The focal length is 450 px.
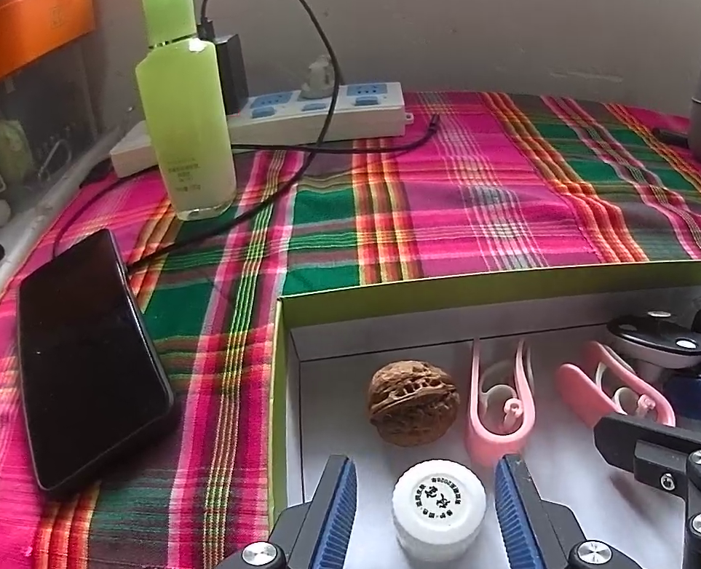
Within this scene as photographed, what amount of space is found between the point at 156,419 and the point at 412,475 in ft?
0.33

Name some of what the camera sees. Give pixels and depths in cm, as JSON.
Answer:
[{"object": "worktop", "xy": [498, 194], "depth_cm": 26.0}, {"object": "tall green bottle", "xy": [185, 100], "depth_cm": 23.1}, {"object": "white cap-topped jar", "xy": [440, 514], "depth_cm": 10.8}, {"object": "walnut", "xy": [414, 402], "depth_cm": 13.3}, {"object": "white power strip", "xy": [317, 111], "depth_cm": 33.4}, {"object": "dark phone", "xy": [90, 361], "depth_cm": 18.0}]

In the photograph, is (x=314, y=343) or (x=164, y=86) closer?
(x=314, y=343)

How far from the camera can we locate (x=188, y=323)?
0.20 meters

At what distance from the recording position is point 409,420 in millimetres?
132

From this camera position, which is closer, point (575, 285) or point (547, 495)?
point (547, 495)

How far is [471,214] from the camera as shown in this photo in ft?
0.81

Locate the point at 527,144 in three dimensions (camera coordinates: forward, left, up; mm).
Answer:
(326, -135, 116)

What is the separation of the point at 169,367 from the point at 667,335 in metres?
0.21

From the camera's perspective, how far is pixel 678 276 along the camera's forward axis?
15.8 cm

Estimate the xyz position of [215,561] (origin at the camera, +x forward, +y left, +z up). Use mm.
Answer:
(122, 48, -87)

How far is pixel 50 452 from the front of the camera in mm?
148

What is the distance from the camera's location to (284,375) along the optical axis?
0.14 metres

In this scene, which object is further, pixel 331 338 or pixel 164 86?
pixel 164 86

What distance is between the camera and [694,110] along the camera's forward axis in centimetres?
29.7

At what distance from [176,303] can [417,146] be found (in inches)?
8.11

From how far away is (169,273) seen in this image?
9.39 inches

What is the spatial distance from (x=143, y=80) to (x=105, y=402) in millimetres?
173
